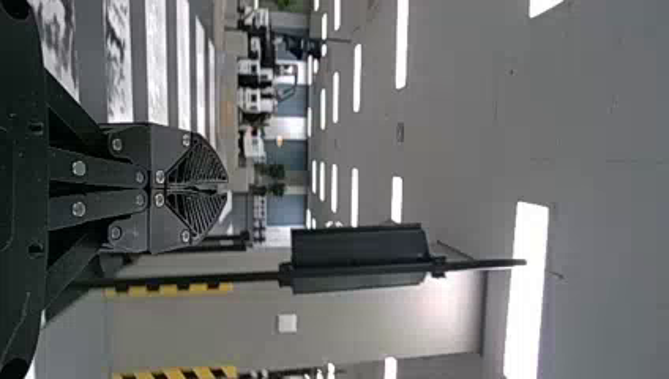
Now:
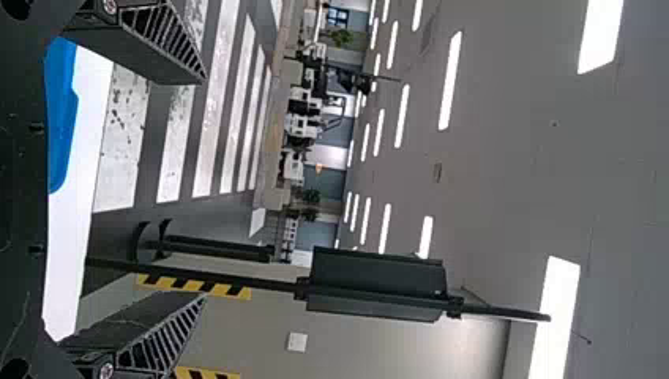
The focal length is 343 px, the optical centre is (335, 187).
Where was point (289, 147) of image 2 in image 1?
[246, 124]
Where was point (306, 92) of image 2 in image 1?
[255, 64]
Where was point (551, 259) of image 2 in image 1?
[519, 205]
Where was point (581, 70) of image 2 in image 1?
[532, 13]
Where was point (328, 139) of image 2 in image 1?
[285, 110]
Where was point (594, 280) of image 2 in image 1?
[563, 218]
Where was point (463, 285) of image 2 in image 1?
[438, 239]
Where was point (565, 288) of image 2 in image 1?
[536, 231]
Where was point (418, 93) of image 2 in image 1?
[371, 53]
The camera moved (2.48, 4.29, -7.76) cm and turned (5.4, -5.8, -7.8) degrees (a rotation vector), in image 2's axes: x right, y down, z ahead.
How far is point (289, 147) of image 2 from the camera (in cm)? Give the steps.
Same point in image 1: (246, 124)
Lens distortion: small
With the camera's turn undone = (246, 124) rotated by (-5.4, 5.8, 7.8) degrees = (290, 149)
Parallax in y = 149 - 147 = 2 px, too small to triangulate
Depth ≈ 987.2 cm
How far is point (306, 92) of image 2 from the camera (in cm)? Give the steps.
Same point in image 1: (255, 64)
Lens distortion: small
With the camera's turn undone = (255, 64) rotated by (-5.4, 5.8, 7.8) degrees = (307, 94)
Parallax in y = 94 - 92 = 2 px, too small to triangulate
Depth ≈ 901.3 cm
